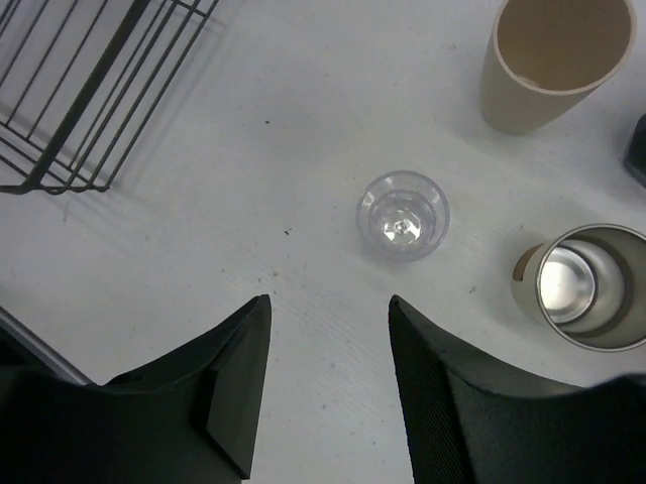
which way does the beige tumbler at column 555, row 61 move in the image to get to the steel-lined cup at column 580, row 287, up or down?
down
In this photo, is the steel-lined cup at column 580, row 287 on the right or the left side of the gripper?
right
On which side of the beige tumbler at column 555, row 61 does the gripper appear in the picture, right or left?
left
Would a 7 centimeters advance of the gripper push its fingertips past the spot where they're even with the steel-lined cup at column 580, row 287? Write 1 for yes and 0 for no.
0
